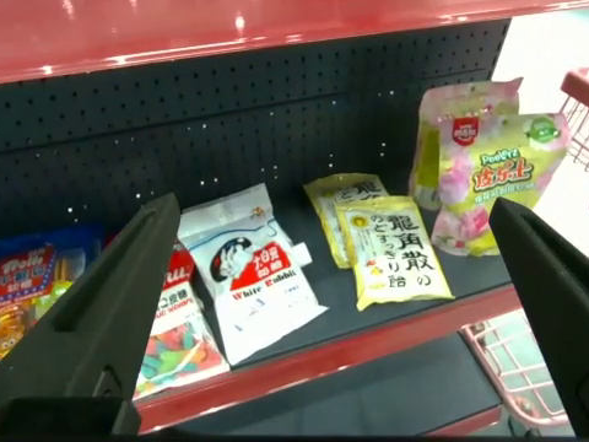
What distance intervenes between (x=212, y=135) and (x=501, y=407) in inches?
31.20

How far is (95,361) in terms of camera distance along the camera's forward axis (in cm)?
7.7

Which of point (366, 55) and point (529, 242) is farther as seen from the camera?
point (366, 55)

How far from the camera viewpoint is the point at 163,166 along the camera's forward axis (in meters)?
0.605

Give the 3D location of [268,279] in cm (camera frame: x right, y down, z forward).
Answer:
(-3.4, 7.7, 53.0)

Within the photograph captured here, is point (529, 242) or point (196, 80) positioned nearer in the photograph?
point (529, 242)

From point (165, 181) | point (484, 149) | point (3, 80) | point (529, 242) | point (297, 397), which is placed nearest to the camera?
point (529, 242)

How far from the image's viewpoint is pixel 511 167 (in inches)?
20.58

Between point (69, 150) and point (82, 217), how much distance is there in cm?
11.4

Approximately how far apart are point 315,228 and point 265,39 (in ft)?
1.453

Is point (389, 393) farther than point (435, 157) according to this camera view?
Yes

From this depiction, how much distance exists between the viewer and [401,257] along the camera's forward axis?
56.6 centimetres

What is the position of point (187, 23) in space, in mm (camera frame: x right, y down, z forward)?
(-52, -95, 199)

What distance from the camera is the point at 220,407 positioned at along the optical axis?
492 millimetres

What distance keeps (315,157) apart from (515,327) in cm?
72.4

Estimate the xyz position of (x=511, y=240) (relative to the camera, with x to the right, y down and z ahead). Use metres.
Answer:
(0.064, 0.006, 0.118)

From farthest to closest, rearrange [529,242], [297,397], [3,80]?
[297,397]
[3,80]
[529,242]

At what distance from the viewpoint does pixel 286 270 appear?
53.9 cm

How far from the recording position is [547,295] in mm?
98

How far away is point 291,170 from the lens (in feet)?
2.223

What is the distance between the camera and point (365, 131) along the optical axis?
0.673m

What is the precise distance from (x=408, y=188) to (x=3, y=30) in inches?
24.05

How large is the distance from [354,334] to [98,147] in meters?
0.423
